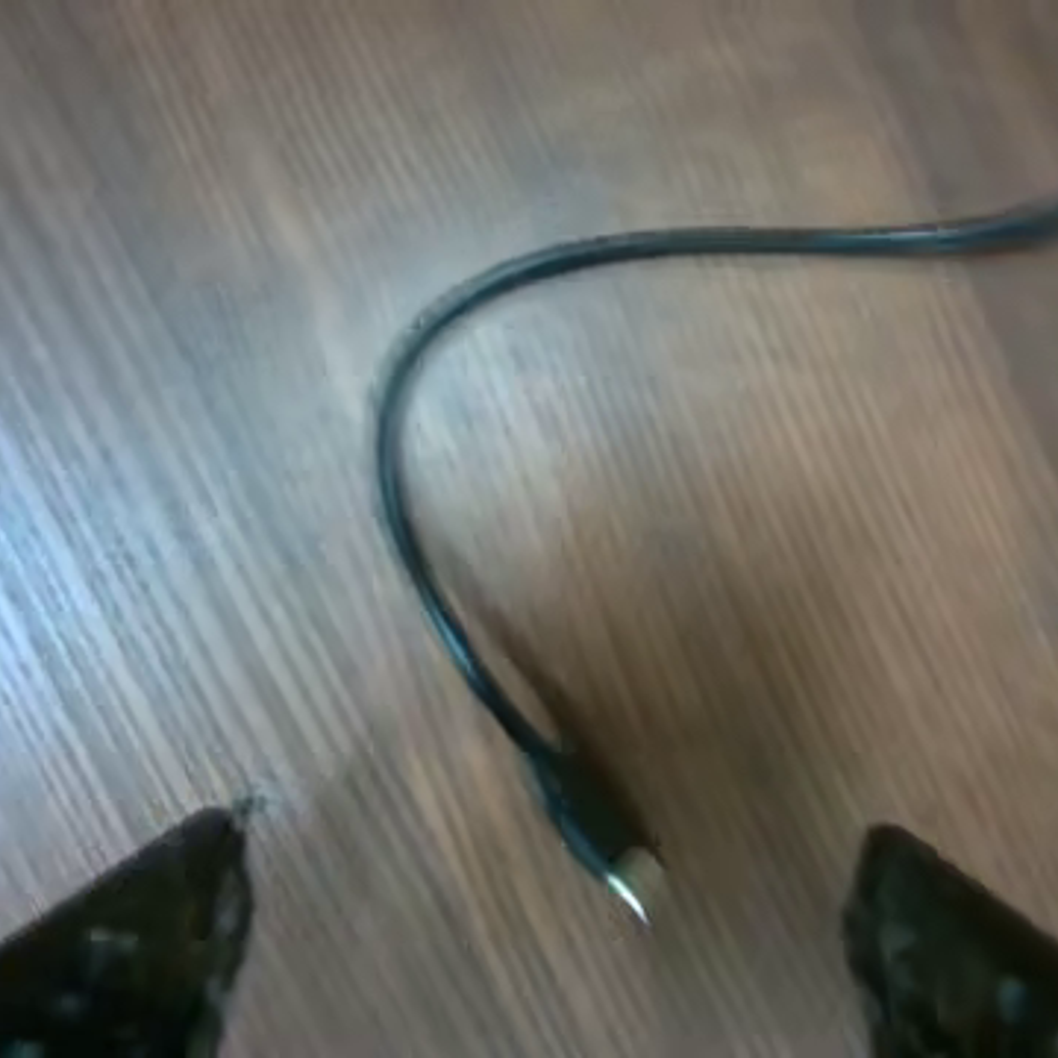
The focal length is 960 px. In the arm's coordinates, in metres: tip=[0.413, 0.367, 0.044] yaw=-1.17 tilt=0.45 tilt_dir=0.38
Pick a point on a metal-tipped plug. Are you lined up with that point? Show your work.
Metal-tipped plug: pixel (606, 853)
Where the gripper would land: (554, 752)
Gap right in the picture ≈ 0.008 m
Gap up in the picture ≈ -0.015 m
Picture right, in the arm's axes = (cos(yaw), sin(yaw)) = (cos(-1.17), sin(-1.17)) = (0.390, -0.921)
Picture up, in the arm's axes = (-sin(yaw), cos(yaw)) = (0.921, 0.390)
Move = gap right * picture right + gap up * picture up = 0.008 * (0.390, -0.921) + (-0.015) * (0.921, 0.390) = (-0.011, -0.013) m
Goal = tip + move = (0.413, 0.367) + (-0.011, -0.013) = (0.402, 0.354) m
Length of the move = sqrt((-0.011)^2 + (-0.013)^2) = 0.017 m
Lined up (within 0.02 m)? 0.017 < 0.02, so yes
